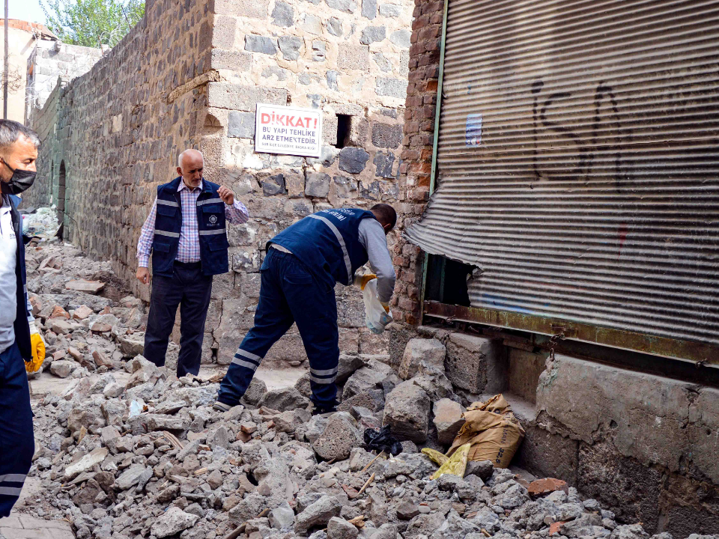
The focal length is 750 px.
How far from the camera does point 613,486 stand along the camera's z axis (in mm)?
3599

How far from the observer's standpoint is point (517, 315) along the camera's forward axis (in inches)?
169

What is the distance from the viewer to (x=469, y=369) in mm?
4582

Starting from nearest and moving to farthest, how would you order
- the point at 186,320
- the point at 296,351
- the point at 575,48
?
the point at 575,48 → the point at 186,320 → the point at 296,351

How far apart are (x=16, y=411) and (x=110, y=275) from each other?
23.8 ft

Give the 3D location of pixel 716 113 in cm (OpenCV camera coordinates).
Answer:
(156, -68, 336)

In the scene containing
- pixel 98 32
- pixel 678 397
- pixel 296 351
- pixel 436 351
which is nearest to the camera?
pixel 678 397

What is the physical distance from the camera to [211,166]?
689 centimetres

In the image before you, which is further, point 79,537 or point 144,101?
point 144,101

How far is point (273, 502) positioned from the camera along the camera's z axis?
3.65 metres

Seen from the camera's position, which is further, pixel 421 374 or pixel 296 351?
pixel 296 351

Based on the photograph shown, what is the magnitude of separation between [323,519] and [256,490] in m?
0.47

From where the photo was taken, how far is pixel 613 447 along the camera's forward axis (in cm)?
361

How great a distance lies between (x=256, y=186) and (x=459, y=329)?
3035mm

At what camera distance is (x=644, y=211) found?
365 centimetres

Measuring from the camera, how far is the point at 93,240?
12.3 m

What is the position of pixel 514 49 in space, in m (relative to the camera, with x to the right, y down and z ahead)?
(0.90, -1.28, 4.42)

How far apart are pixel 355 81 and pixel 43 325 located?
168 inches

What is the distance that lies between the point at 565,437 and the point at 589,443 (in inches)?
6.3

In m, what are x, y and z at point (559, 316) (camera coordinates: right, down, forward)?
(1.05, 0.25, 4.02)

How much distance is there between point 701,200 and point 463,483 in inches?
66.8

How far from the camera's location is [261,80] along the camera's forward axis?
7045 mm

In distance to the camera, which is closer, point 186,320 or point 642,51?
point 642,51
